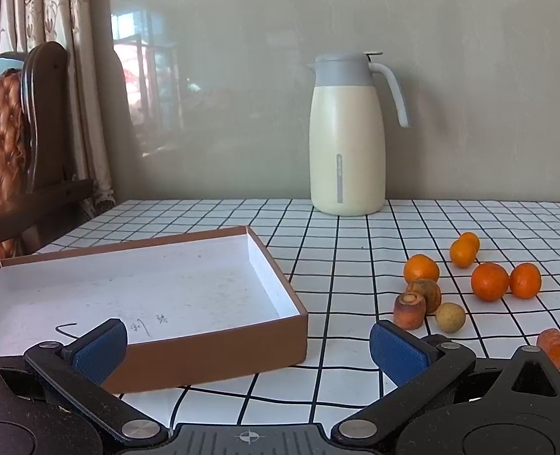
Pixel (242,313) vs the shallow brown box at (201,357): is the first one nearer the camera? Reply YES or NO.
NO.
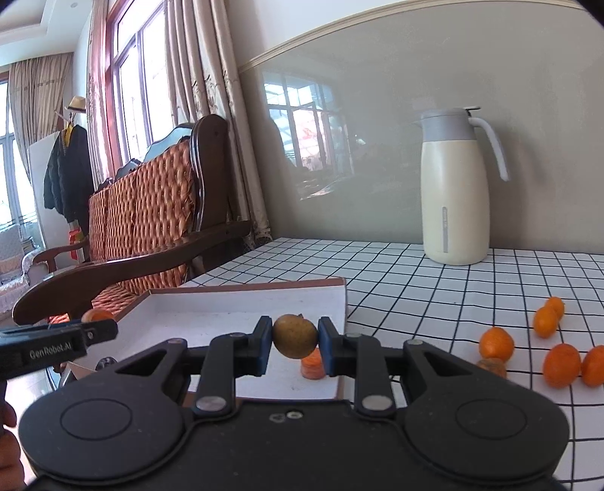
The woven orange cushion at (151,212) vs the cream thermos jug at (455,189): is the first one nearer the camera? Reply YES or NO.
NO.
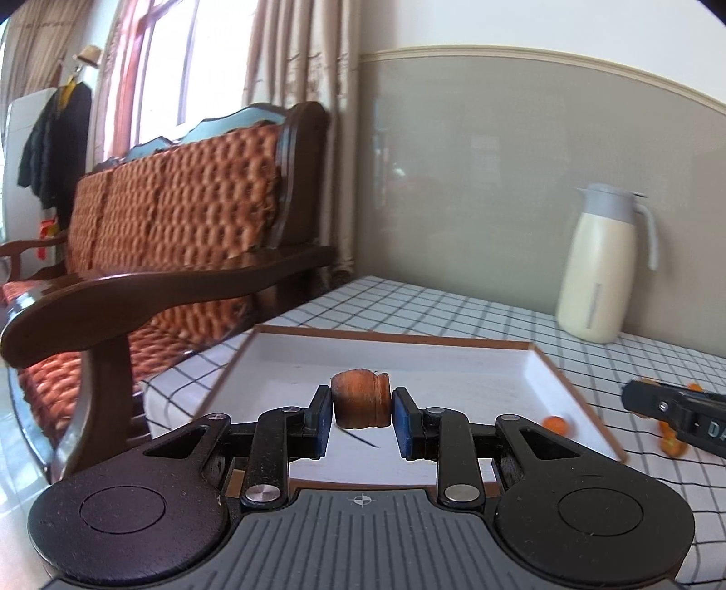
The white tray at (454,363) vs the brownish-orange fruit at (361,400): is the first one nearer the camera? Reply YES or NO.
NO.
